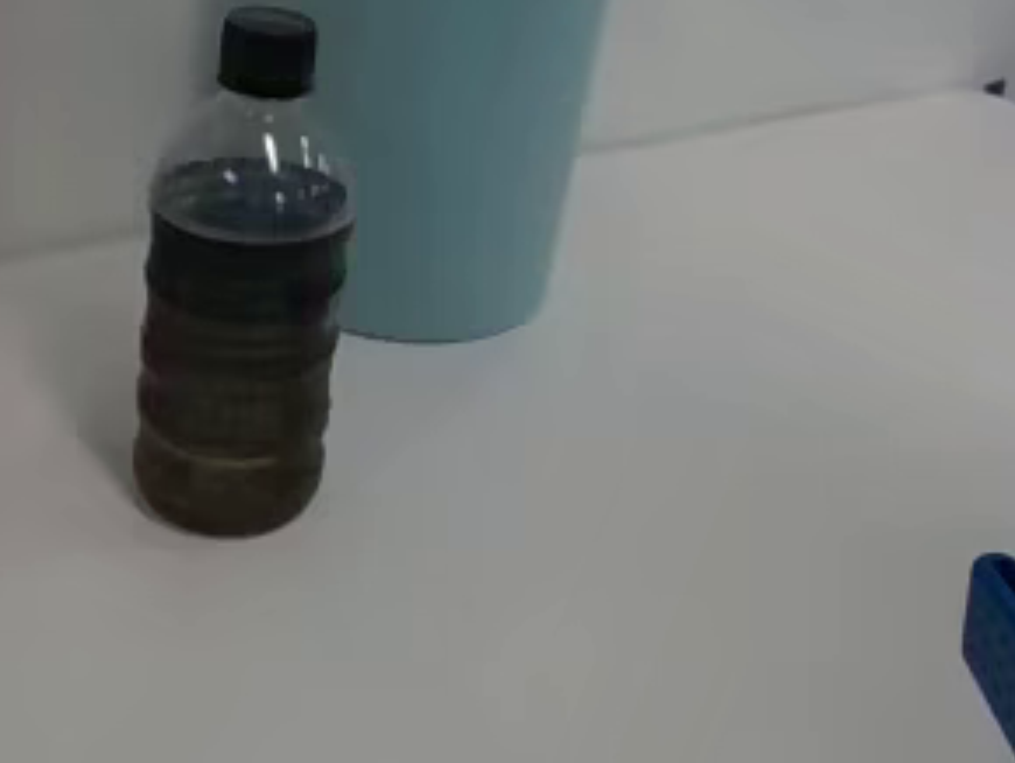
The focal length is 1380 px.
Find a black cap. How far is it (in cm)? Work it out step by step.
Position in the image: (257, 47)
Opposite edges: (220, 48), (314, 58)
Apparent size = √((314 - 220)² + (58 - 48)²) = 95 px
True size ≈ 3.0 cm
Depth = focal length · true size / apparent size = 1380 · 3.0 / 95 = 43.6 cm
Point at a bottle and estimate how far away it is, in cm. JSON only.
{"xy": [250, 225], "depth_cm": 43.8}
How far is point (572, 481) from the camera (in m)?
0.545
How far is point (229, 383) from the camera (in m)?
0.458
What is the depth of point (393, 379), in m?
0.599
